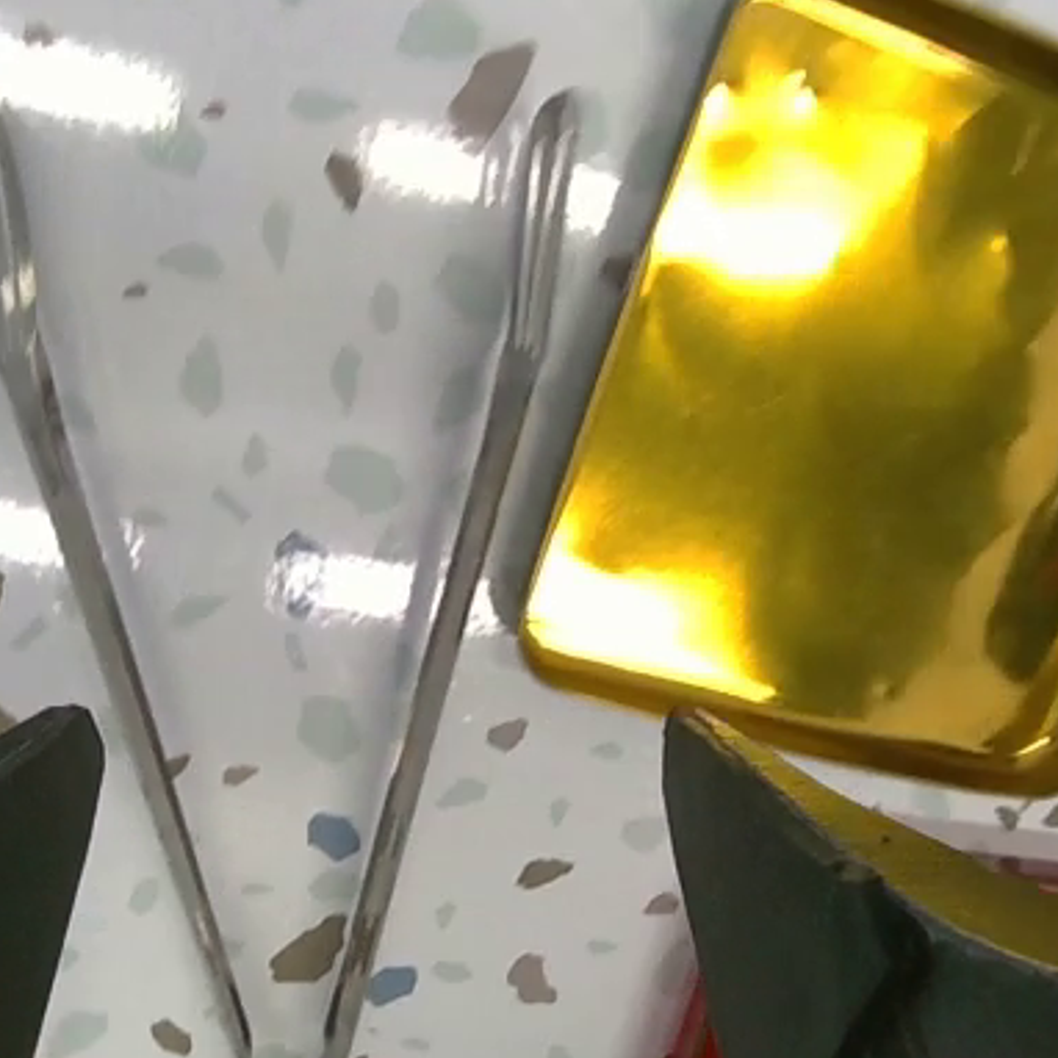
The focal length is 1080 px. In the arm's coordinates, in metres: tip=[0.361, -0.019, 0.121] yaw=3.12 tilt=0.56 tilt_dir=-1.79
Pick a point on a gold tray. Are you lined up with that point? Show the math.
Gold tray: at (951, 366)
Going straight down, the gripper lands at: (337, 509)
Error right in the image ≈ 0.154 m
Error up in the image ≈ 0.032 m
Image right, in the arm's axes = (cos(yaw), sin(yaw)) = (cos(3.12), sin(3.12)) = (-1.000, 0.022)
Image up, in the arm's axes = (-sin(yaw), cos(yaw)) = (-0.022, -1.000)
Move = error right × image right + error up × image up = 0.154 × (-1.000, 0.022) + 0.032 × (-0.022, -1.000) = (-0.155, -0.029) m
Goal = tip + move = (0.361, -0.019) + (-0.155, -0.029) = (0.206, -0.048) m
Length of the move = √((-0.155)² + (-0.029)²) = 0.158 m
Lined up (within 0.02 m)? 0.158 ≥ 0.02, so no
